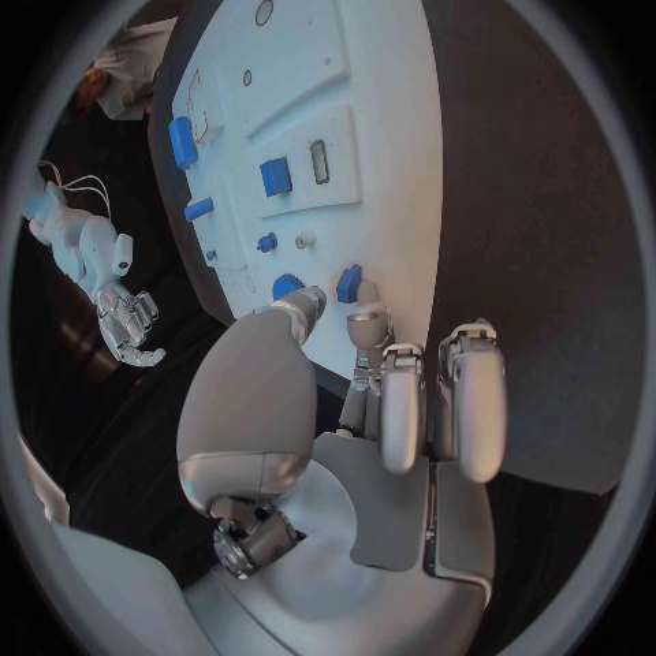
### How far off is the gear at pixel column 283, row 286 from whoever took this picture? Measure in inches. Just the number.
8.0

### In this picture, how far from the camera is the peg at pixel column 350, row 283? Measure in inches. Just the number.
5.7

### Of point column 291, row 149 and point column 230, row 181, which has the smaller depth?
point column 291, row 149

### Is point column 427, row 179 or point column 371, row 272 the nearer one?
point column 427, row 179

